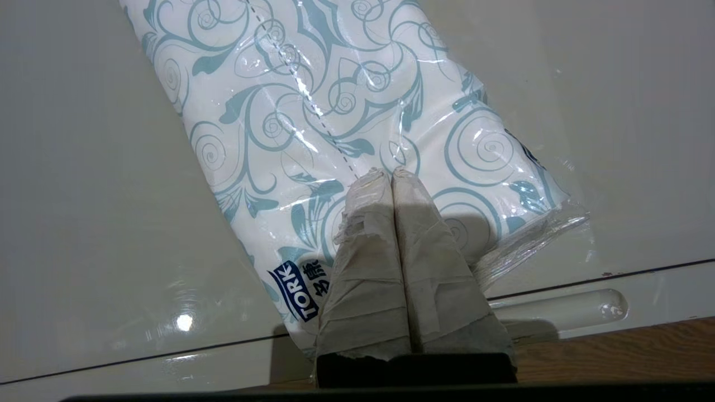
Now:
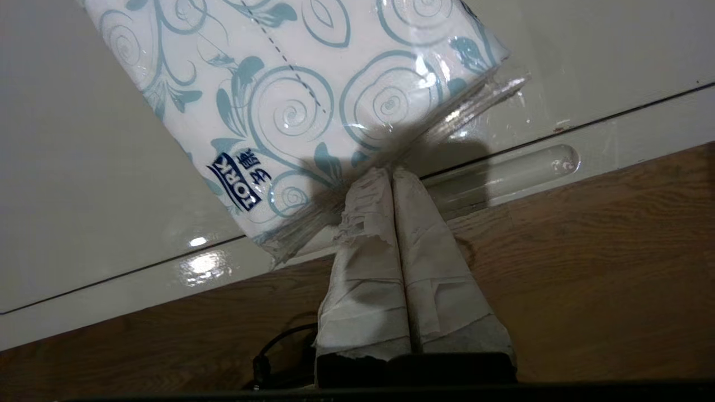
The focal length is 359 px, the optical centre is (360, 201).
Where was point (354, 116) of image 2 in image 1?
hidden
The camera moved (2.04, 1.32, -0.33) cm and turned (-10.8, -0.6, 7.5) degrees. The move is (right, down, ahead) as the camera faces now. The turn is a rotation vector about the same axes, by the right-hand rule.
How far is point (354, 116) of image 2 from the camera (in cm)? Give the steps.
Match in image 1: hidden, so can't triangulate
Depth ≈ 11.1 cm
